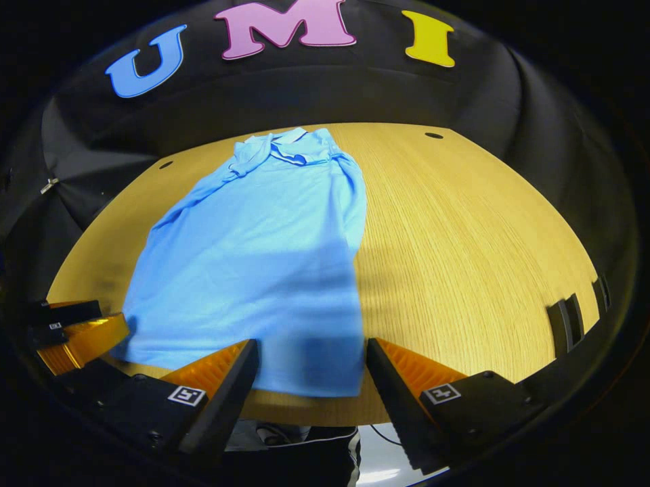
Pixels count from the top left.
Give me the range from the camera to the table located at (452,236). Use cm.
The depth is 21.5 cm.

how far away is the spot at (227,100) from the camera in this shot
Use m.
About 0.463 m.

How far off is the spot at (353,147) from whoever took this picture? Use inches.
It's 16.5 in away.

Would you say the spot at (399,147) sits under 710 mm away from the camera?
yes

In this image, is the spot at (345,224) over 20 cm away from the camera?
yes

